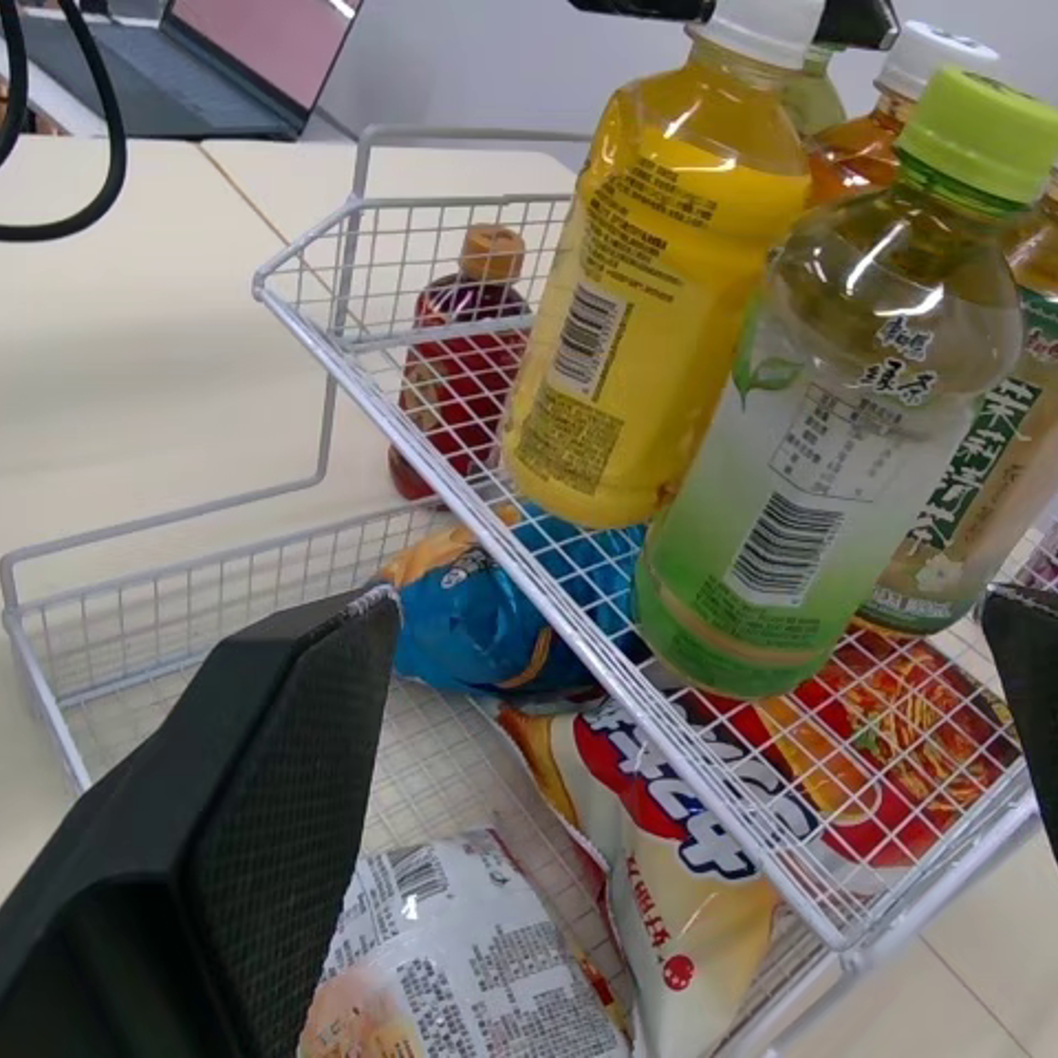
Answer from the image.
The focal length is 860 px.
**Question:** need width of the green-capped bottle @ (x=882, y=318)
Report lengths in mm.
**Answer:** 55 millimeters.

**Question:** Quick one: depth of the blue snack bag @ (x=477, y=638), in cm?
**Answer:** 29.6 centimeters.

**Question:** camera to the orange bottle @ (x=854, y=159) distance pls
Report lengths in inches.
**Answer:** 9.7 inches.

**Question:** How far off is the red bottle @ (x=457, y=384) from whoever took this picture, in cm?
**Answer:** 41.4 centimeters.

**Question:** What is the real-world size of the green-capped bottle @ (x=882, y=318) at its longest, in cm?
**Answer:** 15.8 centimeters.

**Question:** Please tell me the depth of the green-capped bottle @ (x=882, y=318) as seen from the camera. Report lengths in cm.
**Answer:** 17.2 centimeters.

